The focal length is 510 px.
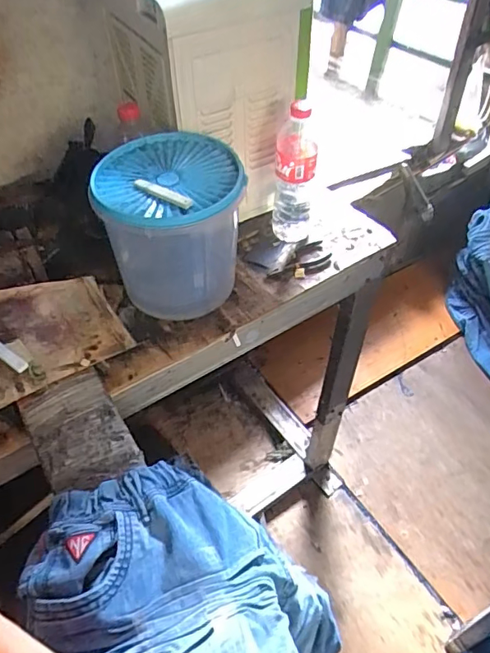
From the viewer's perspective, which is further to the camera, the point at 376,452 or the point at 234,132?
the point at 376,452

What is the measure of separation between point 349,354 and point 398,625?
0.690m

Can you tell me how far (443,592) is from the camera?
1.295 m

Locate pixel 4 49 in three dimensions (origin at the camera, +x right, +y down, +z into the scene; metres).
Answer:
(-0.378, -0.435, 0.805)

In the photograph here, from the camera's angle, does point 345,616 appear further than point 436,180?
No

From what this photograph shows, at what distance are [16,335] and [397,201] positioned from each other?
155.8cm

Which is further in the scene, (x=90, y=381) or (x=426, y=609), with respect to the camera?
(x=426, y=609)

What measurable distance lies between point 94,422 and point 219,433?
950 mm

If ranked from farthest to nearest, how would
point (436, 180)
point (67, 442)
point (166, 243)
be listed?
point (436, 180) → point (166, 243) → point (67, 442)

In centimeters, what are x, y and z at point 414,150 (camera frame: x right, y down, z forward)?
(60.4, -62.5, 182.3)

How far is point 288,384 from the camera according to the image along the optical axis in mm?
1661

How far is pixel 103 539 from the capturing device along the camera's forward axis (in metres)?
0.463

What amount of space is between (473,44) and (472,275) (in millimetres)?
763

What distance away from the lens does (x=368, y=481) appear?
1.452 metres

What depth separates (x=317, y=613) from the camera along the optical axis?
1.931 feet

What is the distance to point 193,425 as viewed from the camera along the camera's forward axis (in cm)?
150.8

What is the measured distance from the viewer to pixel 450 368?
5.767 feet

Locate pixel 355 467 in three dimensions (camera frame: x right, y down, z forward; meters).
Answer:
(0.317, 0.404, 1.468)

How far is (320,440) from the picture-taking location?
1.338 m

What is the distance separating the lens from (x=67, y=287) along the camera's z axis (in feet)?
2.286

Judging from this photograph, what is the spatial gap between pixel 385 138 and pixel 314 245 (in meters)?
1.180

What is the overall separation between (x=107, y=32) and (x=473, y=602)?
1.464 meters

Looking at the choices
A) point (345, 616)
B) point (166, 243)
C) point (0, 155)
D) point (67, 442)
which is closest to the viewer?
point (67, 442)
